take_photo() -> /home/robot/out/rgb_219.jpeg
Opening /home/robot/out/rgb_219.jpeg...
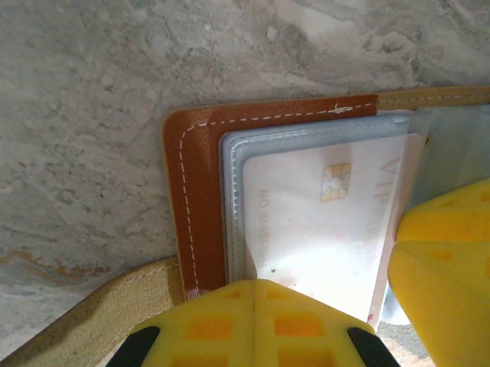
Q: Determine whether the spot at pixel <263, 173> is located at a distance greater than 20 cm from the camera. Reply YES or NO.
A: NO
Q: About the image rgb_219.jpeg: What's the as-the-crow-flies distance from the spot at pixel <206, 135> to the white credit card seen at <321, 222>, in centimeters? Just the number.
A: 4.3
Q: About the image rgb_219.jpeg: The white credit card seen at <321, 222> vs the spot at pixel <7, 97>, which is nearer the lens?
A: spot at pixel <7, 97>
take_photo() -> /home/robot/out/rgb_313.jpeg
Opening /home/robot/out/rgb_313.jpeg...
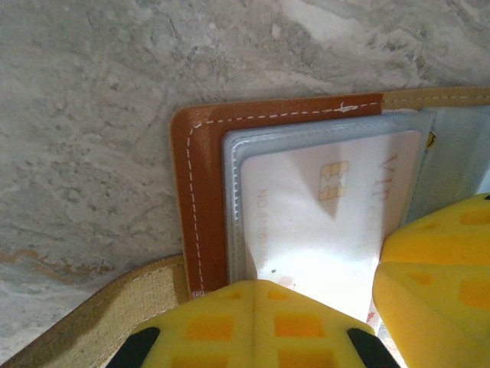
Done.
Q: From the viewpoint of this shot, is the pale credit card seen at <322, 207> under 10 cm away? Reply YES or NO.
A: YES
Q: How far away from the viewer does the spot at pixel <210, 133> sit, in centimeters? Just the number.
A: 7.0
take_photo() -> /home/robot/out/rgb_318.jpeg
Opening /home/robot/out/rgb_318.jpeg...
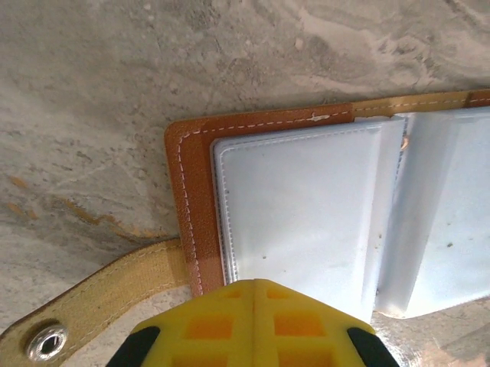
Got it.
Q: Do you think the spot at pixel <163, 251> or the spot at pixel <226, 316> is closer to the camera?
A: spot at pixel <226, 316>
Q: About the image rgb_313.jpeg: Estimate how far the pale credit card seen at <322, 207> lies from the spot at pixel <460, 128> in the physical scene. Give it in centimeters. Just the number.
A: 5.4
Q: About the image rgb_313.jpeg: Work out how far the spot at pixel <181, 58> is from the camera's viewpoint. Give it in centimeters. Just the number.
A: 6.4
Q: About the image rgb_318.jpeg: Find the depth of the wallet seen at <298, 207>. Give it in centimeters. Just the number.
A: 10.0
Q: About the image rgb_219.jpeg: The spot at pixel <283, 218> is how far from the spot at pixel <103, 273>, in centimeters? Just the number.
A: 5.1
